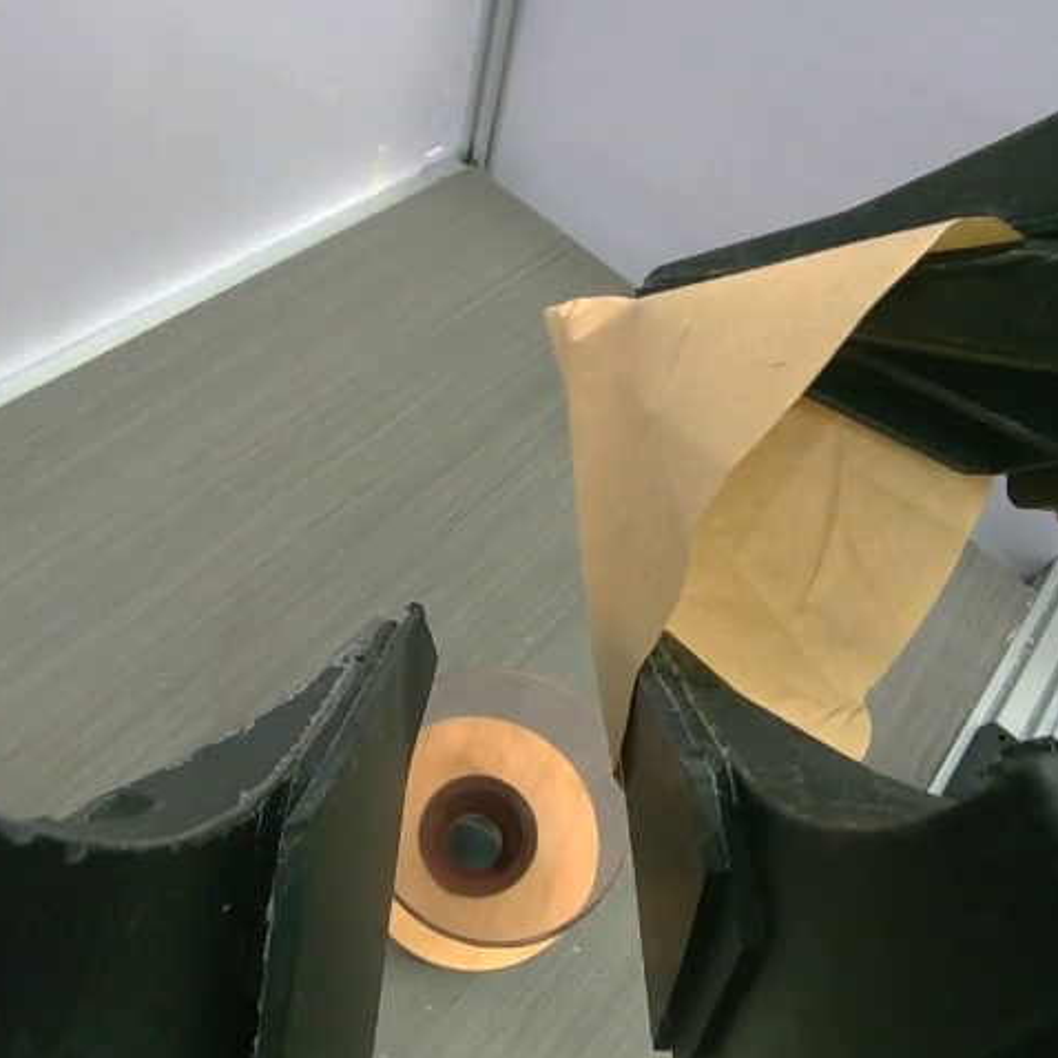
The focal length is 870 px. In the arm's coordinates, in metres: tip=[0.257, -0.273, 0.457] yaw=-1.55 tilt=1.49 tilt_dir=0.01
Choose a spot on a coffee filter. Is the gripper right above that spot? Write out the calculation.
Coffee filter: pixel (716, 443)
Spot straight below the gripper: (385, 993)
Error right in the picture ~ 0.017 m
Error up in the picture ~ 0.005 m
Picture right, in the arm's axes = (cos(yaw), sin(yaw)) = (cos(-1.55), sin(-1.55)) = (0.021, -1.000)
Picture up, in the arm's axes = (-sin(yaw), cos(yaw)) = (1.000, 0.021)
Move = error right * picture right + error up * picture up = 0.017 * (0.021, -1.000) + 0.005 * (1.000, 0.021) = (0.005, -0.017) m
Goal = tip + move = (0.257, -0.273) + (0.005, -0.017) = (0.262, -0.290) m
Distance to move = sqrt(0.005**2 + (-0.017)**2) = 0.018 m
Lined up (within 0.02 m)? 0.018 < 0.02, so yes
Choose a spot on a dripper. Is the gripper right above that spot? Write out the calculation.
Dripper: pixel (543, 780)
Spot straight below the gripper: (385, 993)
Error right in the picture ~ 0.065 m
Error up in the picture ~ 0.081 m
Picture right, in the arm's axes = (cos(yaw), sin(yaw)) = (cos(-1.55), sin(-1.55)) = (0.021, -1.000)
Picture up, in the arm's axes = (-sin(yaw), cos(yaw)) = (1.000, 0.021)
Move = error right * picture right + error up * picture up = 0.065 * (0.021, -1.000) + 0.081 * (1.000, 0.021) = (0.082, -0.063) m
Goal = tip + move = (0.257, -0.273) + (0.082, -0.063) = (0.339, -0.336) m
Distance to move = sqrt(0.082**2 + (-0.063)**2) = 0.103 m
Lined up (within 0.02 m)? 0.103 >= 0.02, so no
